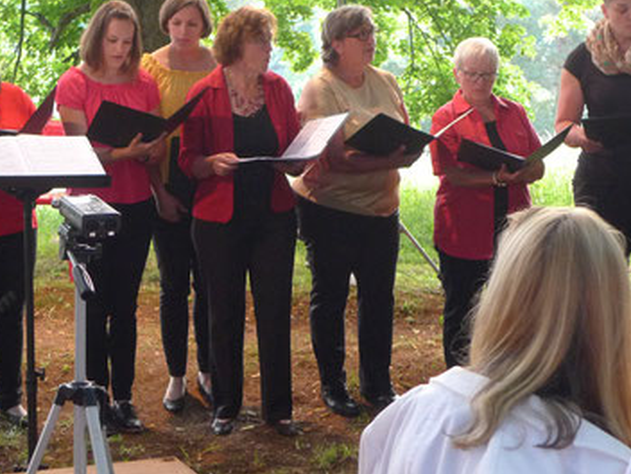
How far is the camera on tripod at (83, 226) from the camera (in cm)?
274.8
